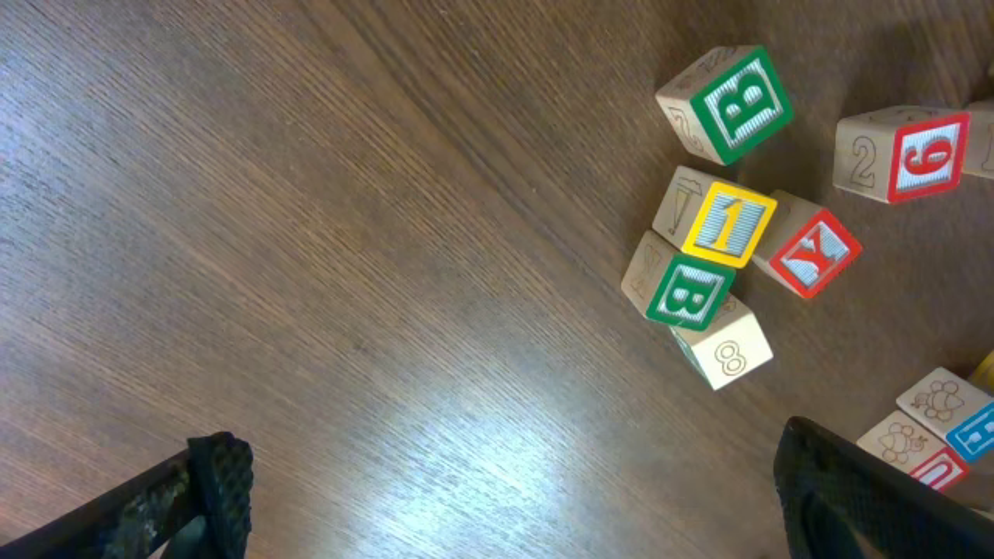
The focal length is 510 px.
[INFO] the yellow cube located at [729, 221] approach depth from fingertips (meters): 0.113
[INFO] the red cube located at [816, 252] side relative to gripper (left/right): right
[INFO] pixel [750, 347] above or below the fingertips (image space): above
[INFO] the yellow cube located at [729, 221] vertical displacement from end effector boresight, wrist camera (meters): up by 0.008
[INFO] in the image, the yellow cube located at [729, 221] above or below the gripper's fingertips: above
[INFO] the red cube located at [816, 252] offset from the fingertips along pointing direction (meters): 0.117
